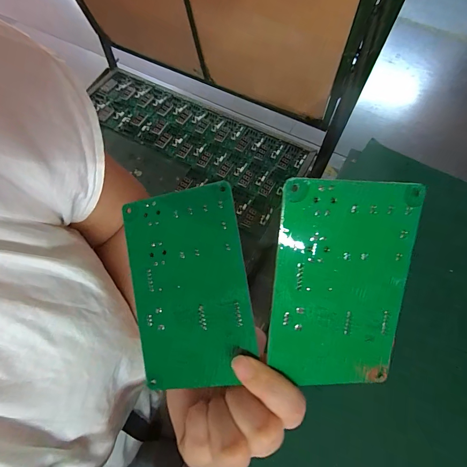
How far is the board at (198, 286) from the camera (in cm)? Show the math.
Endpoints: (173, 192), (203, 388)
Physical size: about 12.4 cm
Size in pixels = sqrt((203 - 173)^2 + (388 - 192)^2) = 198 px
Focal length: about 300 px
Depth = focal length * physical size / size in pixels = 300 * 12.4 / 198 = 18.8 cm
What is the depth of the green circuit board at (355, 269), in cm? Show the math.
Endpoints: (354, 181), (333, 385)
Physical size: about 11.3 cm
Size in pixels = sqrt((354 - 333)^2 + (385 - 181)^2) = 205 px
Depth = focal length * physical size / size in pixels = 300 * 11.3 / 205 = 16.5 cm
